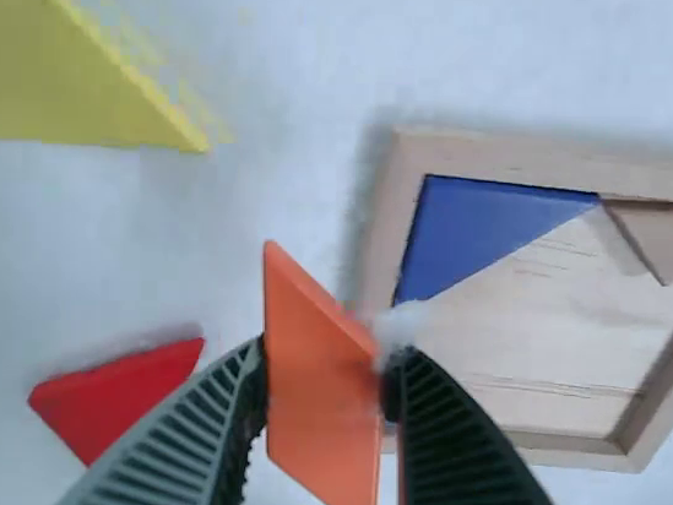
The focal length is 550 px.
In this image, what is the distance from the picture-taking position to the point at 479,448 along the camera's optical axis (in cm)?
9.3

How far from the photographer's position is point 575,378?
0.650 ft

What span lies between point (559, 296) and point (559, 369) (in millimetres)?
32

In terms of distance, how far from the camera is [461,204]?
0.502 ft

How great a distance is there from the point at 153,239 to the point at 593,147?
0.417 ft

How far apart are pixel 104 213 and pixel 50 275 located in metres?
0.031

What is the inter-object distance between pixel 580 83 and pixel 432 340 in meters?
0.089

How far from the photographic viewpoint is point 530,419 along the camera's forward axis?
208 mm

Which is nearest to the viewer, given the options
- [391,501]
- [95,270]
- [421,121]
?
[421,121]

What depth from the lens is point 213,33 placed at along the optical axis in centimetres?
13.8

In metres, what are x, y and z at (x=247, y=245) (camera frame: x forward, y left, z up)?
(0.170, 0.028, 0.002)

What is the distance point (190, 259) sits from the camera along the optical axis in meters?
0.172

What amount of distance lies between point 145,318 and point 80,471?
9.0cm

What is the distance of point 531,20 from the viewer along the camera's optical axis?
138 mm

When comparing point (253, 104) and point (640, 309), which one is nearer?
point (253, 104)

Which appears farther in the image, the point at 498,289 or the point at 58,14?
the point at 498,289

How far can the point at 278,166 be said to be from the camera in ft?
0.513

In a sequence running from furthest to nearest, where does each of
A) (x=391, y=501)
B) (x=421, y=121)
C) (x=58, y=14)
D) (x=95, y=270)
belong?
1. (x=391, y=501)
2. (x=95, y=270)
3. (x=421, y=121)
4. (x=58, y=14)

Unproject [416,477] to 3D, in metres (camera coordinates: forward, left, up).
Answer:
(0.088, -0.013, -0.036)

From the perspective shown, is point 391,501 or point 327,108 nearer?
point 327,108

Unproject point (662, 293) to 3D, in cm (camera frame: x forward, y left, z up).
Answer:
(18.0, -10.3, -1.3)

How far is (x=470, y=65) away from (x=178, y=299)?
0.369 ft

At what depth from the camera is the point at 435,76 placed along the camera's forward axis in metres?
0.144
